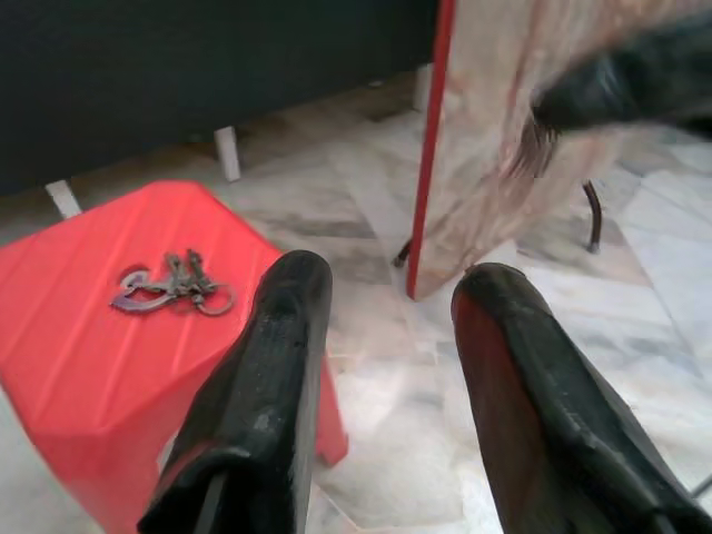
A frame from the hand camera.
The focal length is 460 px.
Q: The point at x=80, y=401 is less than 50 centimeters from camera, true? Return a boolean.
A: True
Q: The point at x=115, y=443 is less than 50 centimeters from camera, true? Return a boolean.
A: True
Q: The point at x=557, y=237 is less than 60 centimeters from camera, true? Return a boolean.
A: False
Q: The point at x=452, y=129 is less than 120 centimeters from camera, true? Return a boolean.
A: True
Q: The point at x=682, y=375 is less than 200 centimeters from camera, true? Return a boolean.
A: True
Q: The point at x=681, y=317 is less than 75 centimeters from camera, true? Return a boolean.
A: False
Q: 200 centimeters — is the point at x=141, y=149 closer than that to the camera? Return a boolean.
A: True
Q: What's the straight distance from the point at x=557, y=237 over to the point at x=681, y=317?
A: 32.7 centimeters.
